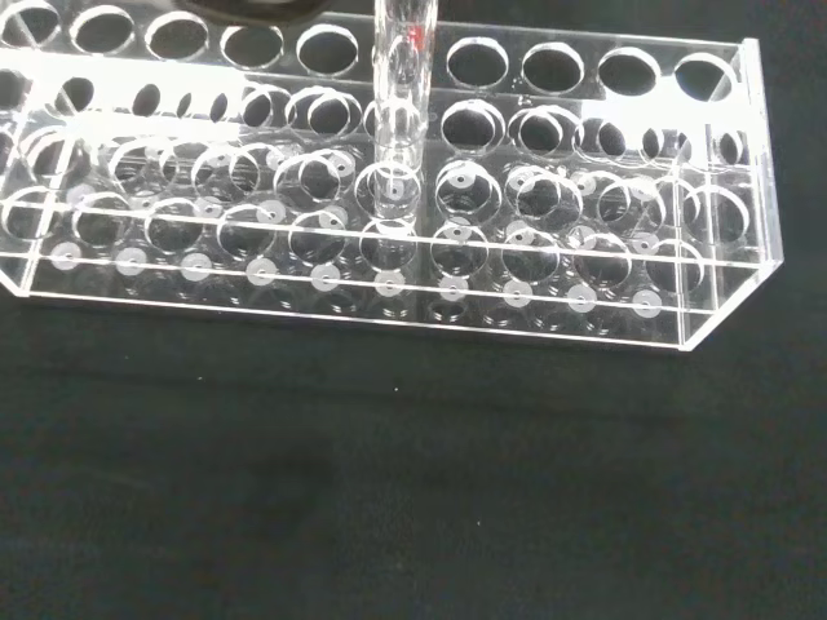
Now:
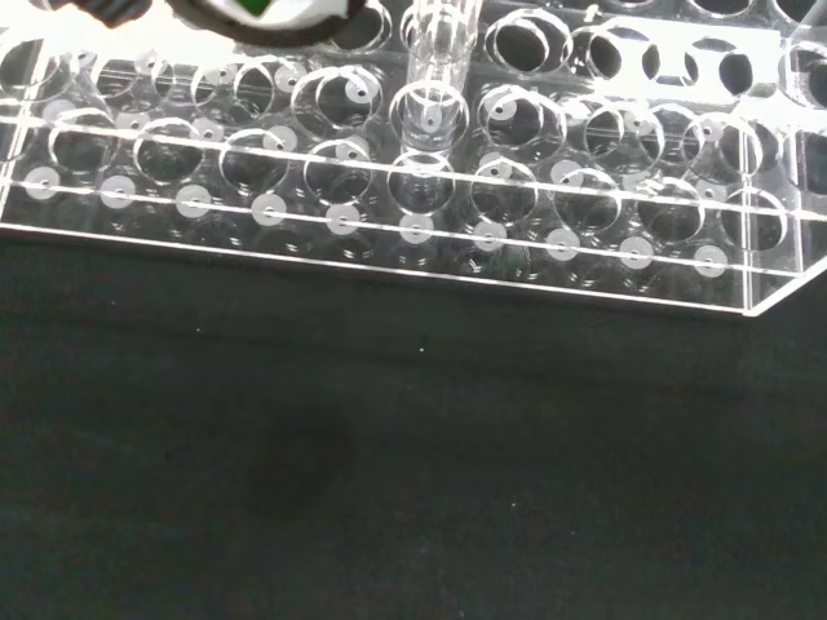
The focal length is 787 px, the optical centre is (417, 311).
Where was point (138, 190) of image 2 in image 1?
[149, 259]
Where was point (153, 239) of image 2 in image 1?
[162, 301]
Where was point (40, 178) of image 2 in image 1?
[64, 252]
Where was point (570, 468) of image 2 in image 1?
[529, 489]
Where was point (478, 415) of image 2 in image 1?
[447, 445]
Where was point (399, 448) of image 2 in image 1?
[377, 476]
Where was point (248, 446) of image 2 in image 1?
[244, 477]
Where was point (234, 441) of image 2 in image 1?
[232, 473]
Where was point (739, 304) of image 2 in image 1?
[675, 340]
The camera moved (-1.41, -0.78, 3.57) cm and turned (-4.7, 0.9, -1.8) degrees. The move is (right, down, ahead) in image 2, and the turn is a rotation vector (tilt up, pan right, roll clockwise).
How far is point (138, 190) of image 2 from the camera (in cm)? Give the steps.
In image 1: (149, 259)
Lens distortion: small
With the camera's turn undone = (149, 259) rotated by (4.7, -0.9, 1.8) degrees = (135, 184)
Disparity in y = 184 - 190 = -6 px, too small to triangulate
Depth by eye ≈ 23.4 cm
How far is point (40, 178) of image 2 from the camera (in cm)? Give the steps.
In image 1: (64, 252)
Lens distortion: small
With the camera's turn undone = (64, 252) rotated by (4.7, -0.9, 1.8) degrees = (48, 174)
Disparity in x = 48 - 40 = 8 px, too small to triangulate
Depth by eye ≈ 23.2 cm
